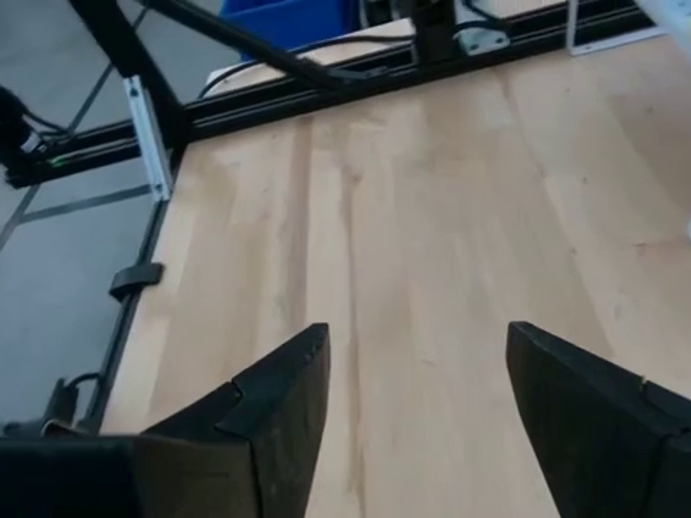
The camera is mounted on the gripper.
Along the camera's viewing axis, the surface at <418, 324> is 37.9 centimeters out.
Along the camera's viewing axis, the surface at <595, 491> is 6.9 centimeters out.
Of the surface at <513, 425> and the surface at <64, 88>, the one with the larger depth is the surface at <64, 88>.
